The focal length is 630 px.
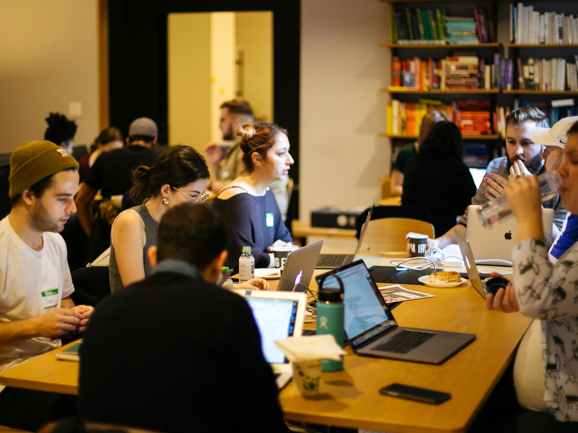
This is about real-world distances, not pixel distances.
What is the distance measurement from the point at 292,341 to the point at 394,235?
223 centimetres

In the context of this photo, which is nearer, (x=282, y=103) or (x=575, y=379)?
(x=575, y=379)

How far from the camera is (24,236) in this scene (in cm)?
205

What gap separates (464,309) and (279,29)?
4762mm

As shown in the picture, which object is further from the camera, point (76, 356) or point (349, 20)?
point (349, 20)

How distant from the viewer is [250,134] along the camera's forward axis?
3.31m

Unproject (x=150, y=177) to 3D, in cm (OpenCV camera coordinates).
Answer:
(-55, -15, 250)

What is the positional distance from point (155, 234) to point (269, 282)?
55cm

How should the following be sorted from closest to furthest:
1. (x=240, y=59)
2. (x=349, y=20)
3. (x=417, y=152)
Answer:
(x=417, y=152) → (x=349, y=20) → (x=240, y=59)

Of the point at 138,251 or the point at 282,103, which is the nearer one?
the point at 138,251

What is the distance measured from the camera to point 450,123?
4048 millimetres

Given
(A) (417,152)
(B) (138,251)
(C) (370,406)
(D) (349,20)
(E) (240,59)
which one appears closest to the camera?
(C) (370,406)

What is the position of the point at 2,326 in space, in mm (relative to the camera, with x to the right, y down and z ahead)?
(-869, 334, 1890)

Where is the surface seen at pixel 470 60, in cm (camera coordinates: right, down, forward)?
(168, -145, 588)

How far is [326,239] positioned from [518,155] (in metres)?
2.75

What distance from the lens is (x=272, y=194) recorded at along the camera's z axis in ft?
11.1

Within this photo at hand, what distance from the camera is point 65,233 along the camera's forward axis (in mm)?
4764

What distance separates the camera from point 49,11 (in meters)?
6.68

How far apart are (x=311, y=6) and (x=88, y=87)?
2506 millimetres

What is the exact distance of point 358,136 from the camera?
643cm

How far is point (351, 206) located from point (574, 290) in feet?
16.4

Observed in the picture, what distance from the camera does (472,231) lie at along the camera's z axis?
3.02m

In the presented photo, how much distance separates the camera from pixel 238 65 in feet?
32.4
